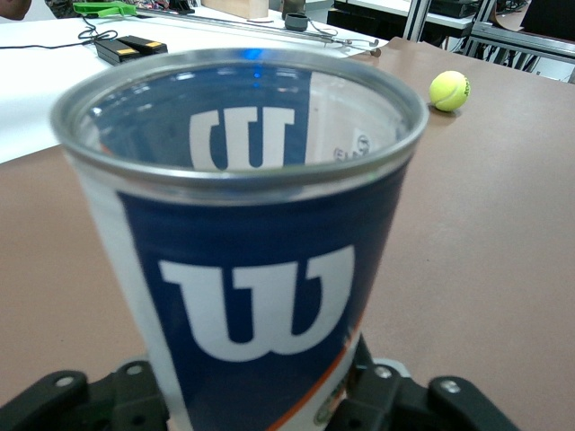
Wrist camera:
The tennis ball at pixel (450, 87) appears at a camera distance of 61.5 cm.
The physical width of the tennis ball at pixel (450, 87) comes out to 6.8 cm.
